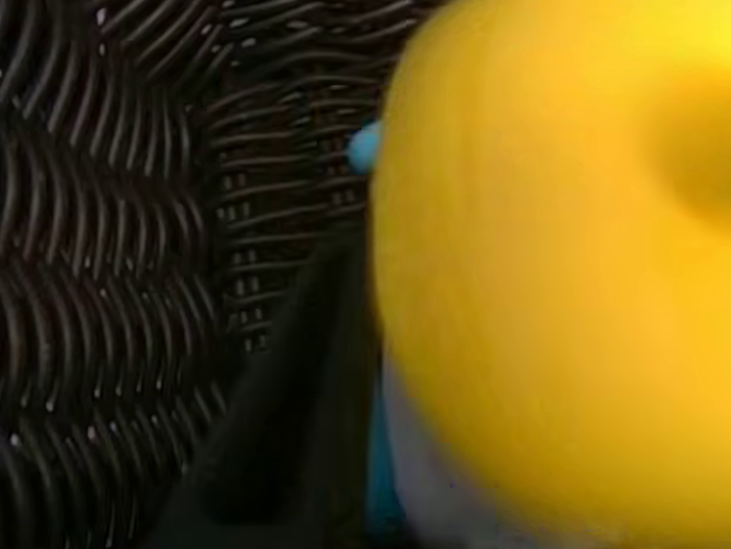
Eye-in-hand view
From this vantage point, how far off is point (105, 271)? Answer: 6.3 inches
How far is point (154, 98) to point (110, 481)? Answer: 2.9 inches
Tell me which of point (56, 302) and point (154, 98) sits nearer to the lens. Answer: point (56, 302)
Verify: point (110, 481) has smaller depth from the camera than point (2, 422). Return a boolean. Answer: false
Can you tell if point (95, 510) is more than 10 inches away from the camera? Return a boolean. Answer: false
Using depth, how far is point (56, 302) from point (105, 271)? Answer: 0.6 inches
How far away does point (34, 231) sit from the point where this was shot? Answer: 5.7 inches
